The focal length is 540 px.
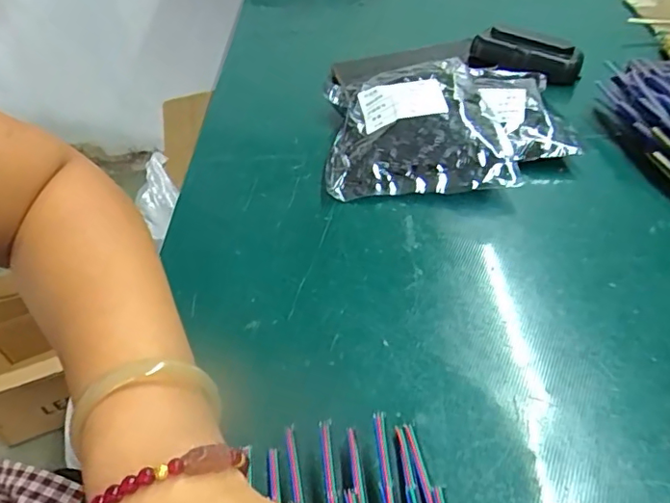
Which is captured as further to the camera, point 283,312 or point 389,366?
point 283,312

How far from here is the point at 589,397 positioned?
0.280 meters

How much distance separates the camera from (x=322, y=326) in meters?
0.328

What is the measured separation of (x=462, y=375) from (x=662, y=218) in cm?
19.6

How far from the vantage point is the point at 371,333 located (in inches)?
12.66

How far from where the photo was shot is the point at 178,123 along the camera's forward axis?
3.416 feet

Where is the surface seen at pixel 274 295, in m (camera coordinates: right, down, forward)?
(-0.039, 0.028, 0.348)

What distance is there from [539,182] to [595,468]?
0.797 feet

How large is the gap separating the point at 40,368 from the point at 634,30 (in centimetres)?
101.9

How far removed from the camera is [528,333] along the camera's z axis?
1.035ft

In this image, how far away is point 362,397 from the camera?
0.955 feet

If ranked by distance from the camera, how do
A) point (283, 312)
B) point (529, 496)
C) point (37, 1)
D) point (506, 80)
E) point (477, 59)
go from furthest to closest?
point (37, 1)
point (477, 59)
point (506, 80)
point (283, 312)
point (529, 496)

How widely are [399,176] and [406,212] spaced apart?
0.032 meters

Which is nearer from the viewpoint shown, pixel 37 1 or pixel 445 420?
pixel 445 420

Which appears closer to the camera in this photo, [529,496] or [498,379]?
[529,496]

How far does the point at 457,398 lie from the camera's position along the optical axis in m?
0.286

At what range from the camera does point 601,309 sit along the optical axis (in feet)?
1.056

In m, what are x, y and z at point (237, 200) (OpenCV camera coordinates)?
(-0.078, -0.040, 0.429)

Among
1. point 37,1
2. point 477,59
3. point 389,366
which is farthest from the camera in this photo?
point 37,1

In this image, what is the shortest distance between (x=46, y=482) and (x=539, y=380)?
1.040 feet

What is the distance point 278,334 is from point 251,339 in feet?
0.054

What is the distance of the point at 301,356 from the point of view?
1.030 feet

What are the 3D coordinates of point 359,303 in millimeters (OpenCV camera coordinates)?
(15, 32, 340)
